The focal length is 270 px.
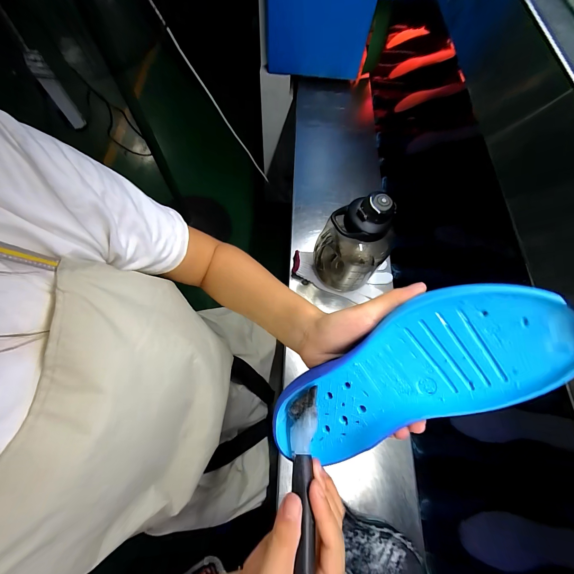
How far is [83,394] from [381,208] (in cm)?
41.7

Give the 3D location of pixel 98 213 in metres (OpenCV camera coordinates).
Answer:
(-0.132, -0.052, 0.188)

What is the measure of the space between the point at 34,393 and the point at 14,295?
0.193 feet

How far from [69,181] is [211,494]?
442mm

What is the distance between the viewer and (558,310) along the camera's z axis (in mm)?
165

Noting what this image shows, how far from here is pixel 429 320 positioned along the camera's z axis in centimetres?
20.9

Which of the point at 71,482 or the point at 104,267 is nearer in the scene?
the point at 71,482

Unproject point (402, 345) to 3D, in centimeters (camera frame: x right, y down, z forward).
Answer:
(9.4, 4.8, 22.0)

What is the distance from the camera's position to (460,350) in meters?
0.203

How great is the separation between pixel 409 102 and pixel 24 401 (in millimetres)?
1206

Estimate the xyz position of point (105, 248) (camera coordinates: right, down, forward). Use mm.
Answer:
(-141, -30, 209)

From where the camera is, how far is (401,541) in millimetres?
418

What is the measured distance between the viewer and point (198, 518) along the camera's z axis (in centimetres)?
39.9

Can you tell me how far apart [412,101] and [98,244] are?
1112 millimetres

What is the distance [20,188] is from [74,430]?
145 mm

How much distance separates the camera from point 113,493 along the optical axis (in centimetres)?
19.8

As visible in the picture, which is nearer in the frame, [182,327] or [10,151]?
[10,151]

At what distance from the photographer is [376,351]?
22.5 cm

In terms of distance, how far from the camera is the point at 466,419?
1.771ft

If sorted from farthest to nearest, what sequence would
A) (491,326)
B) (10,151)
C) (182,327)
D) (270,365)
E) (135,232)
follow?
(270,365)
(182,327)
(135,232)
(491,326)
(10,151)

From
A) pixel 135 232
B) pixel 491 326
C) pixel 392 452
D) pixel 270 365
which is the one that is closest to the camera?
pixel 491 326

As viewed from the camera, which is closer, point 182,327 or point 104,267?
point 104,267

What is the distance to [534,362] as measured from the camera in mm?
180
